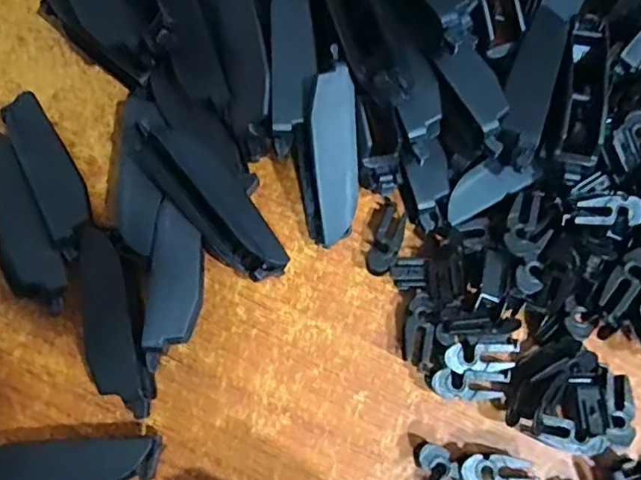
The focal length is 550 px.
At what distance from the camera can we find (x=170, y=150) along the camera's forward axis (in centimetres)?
19.8

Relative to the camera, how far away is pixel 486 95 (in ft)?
0.68

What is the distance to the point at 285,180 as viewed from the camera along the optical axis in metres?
0.24

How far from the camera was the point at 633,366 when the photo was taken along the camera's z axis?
215mm

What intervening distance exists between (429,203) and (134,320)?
12.0 cm

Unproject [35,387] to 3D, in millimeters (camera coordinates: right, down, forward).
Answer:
(-108, 56, 211)

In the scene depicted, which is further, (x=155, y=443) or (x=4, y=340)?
(x=4, y=340)

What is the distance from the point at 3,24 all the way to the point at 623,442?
314mm

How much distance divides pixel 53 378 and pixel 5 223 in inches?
2.45

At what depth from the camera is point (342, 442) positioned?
0.21 meters

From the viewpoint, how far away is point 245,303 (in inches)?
8.69

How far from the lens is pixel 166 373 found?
0.21 meters

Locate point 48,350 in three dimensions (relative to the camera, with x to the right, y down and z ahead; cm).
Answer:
(-10.5, 4.3, 21.5)

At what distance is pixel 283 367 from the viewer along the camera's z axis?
0.21 m

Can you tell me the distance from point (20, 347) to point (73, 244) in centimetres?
4.6

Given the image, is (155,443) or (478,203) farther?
(478,203)

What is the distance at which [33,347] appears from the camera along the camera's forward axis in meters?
0.21

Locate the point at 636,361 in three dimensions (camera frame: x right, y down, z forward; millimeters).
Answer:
(124, 48, 216)

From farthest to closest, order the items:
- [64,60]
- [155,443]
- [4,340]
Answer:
1. [64,60]
2. [4,340]
3. [155,443]

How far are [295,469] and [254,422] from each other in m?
0.02

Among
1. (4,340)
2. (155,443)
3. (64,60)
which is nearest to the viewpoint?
(155,443)

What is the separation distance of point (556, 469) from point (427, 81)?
0.498ft
